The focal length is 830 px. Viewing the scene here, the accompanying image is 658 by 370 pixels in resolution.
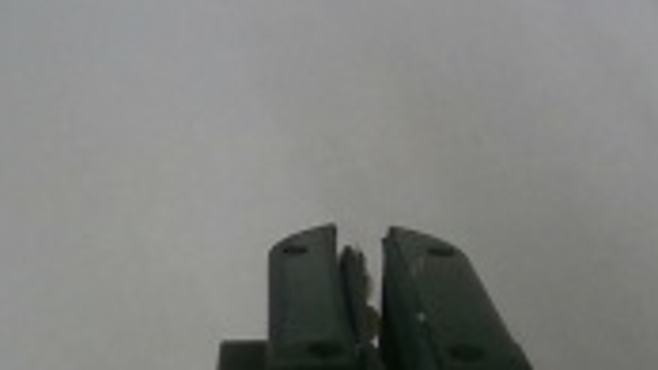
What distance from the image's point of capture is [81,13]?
19.9cm

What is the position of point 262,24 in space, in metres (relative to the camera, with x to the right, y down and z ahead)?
(-0.016, -0.037, 0.197)

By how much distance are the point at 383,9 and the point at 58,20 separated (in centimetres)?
7.8

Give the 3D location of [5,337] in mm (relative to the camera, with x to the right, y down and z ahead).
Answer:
(-65, 31, 160)

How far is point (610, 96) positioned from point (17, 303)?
0.135m

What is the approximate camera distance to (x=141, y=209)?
174mm

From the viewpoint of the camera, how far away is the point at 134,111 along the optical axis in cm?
18.6

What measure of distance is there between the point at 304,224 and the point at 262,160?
0.059 ft

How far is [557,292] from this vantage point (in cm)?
16.5

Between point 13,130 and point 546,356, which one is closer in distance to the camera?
point 546,356

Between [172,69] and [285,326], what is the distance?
120 mm

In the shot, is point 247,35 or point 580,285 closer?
point 580,285

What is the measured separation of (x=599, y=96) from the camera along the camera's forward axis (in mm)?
187

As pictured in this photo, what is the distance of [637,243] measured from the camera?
17.0 cm

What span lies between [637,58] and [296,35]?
7.7cm

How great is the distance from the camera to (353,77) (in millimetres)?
190

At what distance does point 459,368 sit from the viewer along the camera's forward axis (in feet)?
0.244

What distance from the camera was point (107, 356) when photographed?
0.159 meters

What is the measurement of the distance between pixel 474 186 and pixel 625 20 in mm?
57

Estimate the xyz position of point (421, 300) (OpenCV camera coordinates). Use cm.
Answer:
(1.0, 1.2, 8.7)

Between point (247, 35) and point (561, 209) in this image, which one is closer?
point (561, 209)
